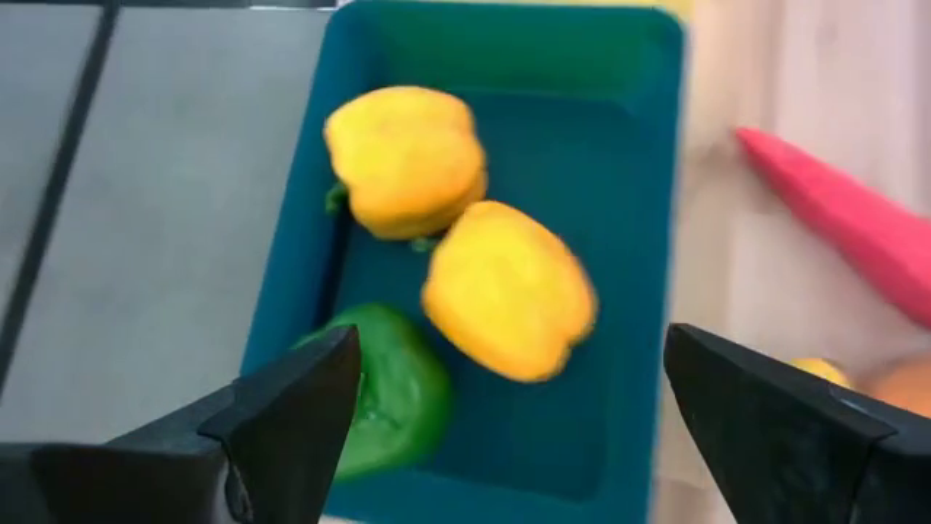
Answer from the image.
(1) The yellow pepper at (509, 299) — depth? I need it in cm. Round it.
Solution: about 20 cm
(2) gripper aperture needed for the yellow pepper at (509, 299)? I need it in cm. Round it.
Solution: about 8 cm
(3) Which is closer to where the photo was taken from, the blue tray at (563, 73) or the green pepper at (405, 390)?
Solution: the green pepper
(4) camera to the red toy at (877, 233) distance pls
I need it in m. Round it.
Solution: about 0.23 m
